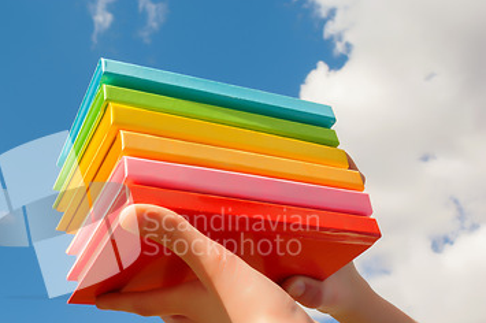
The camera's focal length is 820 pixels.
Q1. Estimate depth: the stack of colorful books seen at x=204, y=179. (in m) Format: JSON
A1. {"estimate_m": 0.548}

